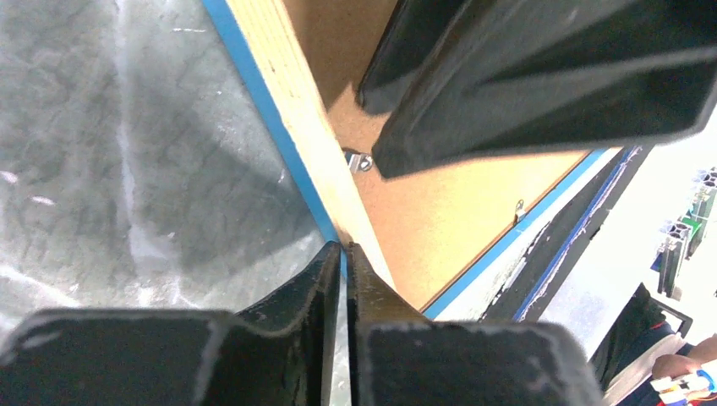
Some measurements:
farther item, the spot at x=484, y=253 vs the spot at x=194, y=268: the spot at x=484, y=253
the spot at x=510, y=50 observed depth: 7.7cm
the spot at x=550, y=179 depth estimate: 26.2cm
